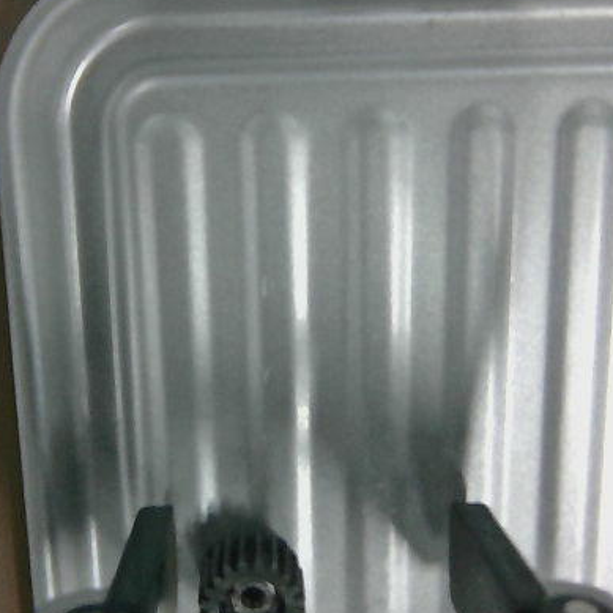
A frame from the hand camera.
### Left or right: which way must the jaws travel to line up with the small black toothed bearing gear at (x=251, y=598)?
Left, judging by the image.

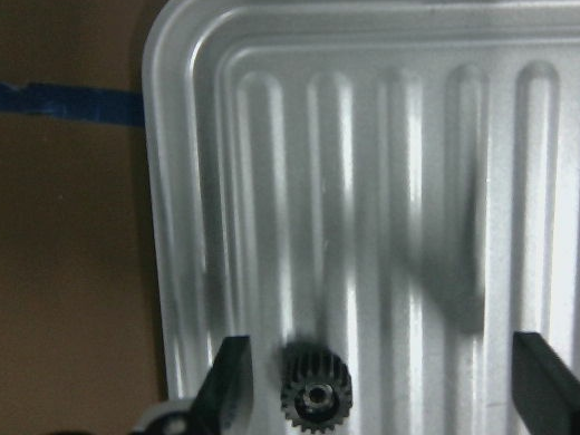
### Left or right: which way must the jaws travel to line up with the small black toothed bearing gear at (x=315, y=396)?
Left, judging by the image.

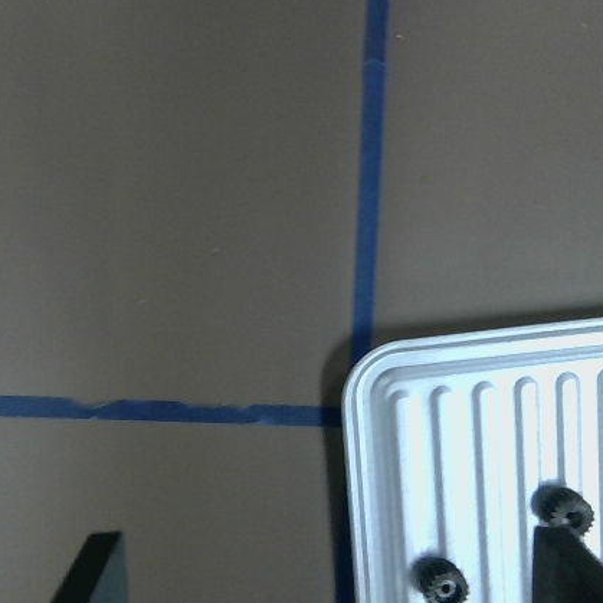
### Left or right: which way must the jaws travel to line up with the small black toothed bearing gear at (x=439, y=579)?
Right, judging by the image.

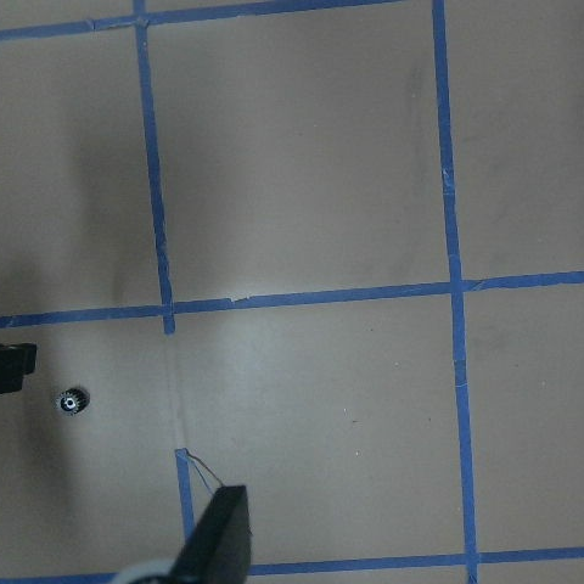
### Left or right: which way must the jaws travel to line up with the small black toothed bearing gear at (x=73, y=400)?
Left, judging by the image.

